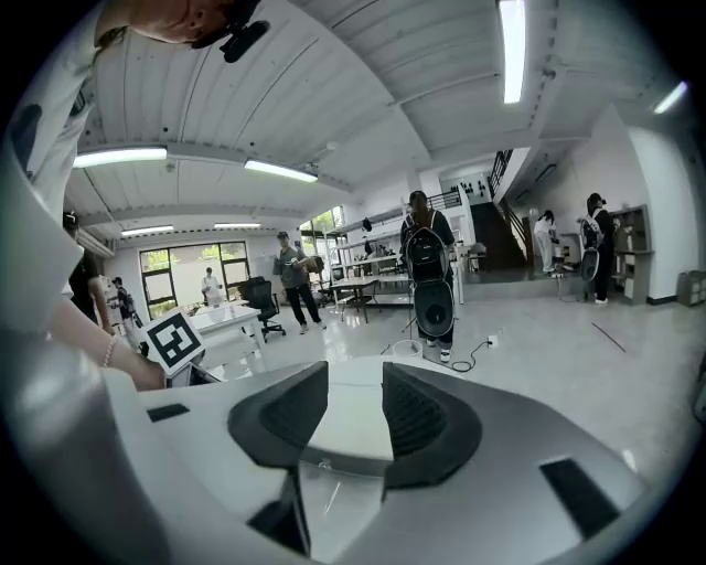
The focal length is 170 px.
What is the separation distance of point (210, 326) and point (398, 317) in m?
2.54

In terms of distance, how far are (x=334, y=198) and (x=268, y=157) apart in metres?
2.26

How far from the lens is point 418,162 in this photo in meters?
2.79

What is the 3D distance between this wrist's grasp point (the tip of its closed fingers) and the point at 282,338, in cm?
298.3

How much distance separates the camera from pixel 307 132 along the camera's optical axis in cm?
184.7

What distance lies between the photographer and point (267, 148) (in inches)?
75.86

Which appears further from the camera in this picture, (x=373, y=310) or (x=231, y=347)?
(x=373, y=310)

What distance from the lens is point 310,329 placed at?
2.90 metres

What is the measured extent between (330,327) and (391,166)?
136.90 inches

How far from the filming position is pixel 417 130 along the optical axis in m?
2.03

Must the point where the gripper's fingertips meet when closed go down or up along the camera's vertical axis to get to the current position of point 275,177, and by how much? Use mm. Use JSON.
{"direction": "up", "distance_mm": 2098}

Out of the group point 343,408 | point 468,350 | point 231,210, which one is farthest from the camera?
point 231,210

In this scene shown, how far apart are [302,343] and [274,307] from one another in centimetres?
99.1

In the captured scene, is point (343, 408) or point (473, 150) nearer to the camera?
point (343, 408)

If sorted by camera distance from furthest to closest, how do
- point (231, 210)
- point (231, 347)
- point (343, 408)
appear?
point (231, 210)
point (231, 347)
point (343, 408)

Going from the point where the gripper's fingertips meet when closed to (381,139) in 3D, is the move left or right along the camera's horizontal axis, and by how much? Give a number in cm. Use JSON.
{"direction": "right", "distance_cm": 42.1}

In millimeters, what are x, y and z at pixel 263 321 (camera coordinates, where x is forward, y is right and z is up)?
(2743, -1672, -725)

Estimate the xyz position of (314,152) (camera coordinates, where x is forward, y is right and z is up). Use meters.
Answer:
(2.328, -0.678, 2.144)

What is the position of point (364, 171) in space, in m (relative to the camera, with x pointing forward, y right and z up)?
(3.208, 0.191, 2.372)

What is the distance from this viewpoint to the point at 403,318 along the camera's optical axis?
263.8 centimetres

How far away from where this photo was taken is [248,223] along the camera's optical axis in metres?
3.98

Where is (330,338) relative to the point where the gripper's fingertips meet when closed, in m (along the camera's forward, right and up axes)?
(2.303, -0.372, -0.797)

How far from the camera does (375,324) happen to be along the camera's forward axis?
260.2 cm

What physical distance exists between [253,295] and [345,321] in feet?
5.94

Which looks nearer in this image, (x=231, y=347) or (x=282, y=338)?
(x=231, y=347)

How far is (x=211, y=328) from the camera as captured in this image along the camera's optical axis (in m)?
0.77

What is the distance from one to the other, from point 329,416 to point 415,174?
3.79 meters
